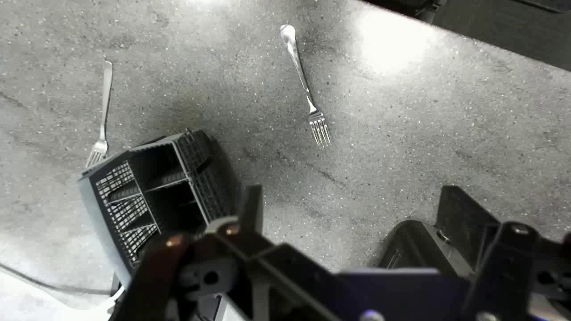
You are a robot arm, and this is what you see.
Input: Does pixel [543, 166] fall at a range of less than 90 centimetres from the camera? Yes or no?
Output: Yes
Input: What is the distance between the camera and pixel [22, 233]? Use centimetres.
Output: 64.5
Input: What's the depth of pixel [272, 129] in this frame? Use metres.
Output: 0.548
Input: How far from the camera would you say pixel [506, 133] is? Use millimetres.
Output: 525
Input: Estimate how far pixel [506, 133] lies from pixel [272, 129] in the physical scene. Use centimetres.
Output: 37.7
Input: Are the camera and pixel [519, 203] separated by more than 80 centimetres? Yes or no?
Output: No
